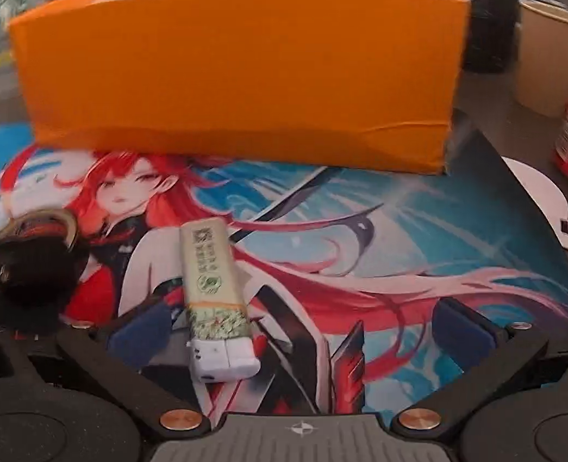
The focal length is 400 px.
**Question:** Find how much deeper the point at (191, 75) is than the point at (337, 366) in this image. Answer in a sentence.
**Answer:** Behind the point at (337, 366), at a greater camera distance, sits the point at (191, 75), by 64mm.

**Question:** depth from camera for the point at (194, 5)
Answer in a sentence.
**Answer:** From the look of it, the point at (194, 5) is 182mm from the camera.

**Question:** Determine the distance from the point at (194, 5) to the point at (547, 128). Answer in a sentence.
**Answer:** A string stretched from the point at (194, 5) to the point at (547, 128) would measure 290mm.

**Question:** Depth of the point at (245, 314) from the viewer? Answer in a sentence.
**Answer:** The point at (245, 314) appears at a camera distance of 154mm.

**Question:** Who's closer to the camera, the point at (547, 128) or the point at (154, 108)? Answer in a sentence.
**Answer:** Of the point at (154, 108) and the point at (547, 128), the one nearer the lens is the point at (154, 108).

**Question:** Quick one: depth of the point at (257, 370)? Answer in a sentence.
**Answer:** The camera depth at the point at (257, 370) is 140mm.

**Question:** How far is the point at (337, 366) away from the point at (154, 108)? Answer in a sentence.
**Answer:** The distance from the point at (337, 366) to the point at (154, 108) is 178mm.

